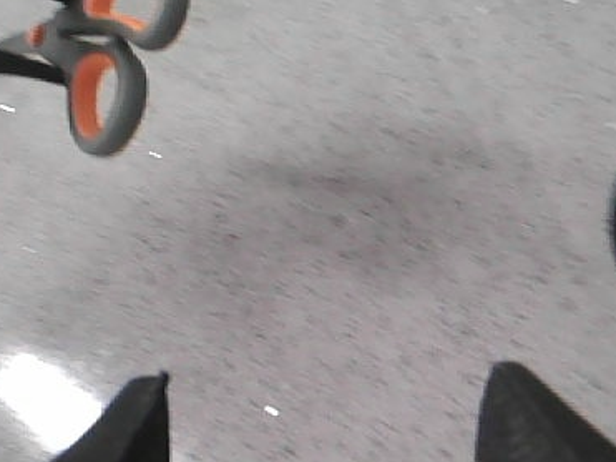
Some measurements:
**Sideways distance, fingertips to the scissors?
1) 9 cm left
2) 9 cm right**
1

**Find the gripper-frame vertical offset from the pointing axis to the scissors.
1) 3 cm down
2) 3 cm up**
2

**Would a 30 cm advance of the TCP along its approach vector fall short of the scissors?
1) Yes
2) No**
2

